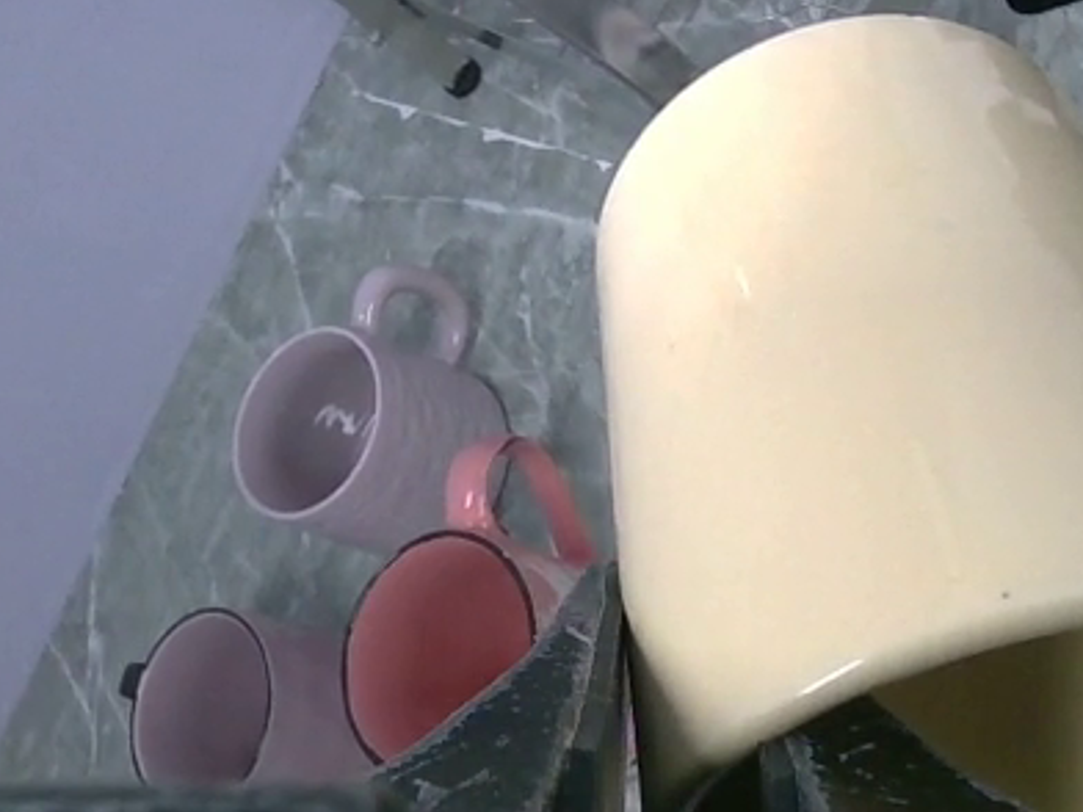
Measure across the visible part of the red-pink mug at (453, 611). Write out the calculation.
Physical size ~ 12.8 cm
Endpoints: (363, 744), (554, 463)
Size in the image = sqrt((554 - 363)**2 + (744 - 463)**2) = 340 px
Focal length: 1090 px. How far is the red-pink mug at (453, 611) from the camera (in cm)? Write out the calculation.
Depth = focal length * physical size / size in the image = 1090 * 12.8 / 340 = 41.0 cm
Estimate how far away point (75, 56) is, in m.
0.56
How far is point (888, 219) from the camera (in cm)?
11.6
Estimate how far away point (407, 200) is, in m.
0.61
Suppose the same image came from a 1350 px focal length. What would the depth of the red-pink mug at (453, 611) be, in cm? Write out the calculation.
Depth = focal length * physical size / size in the image = 1350 * 12.8 / 340 = 50.8 cm
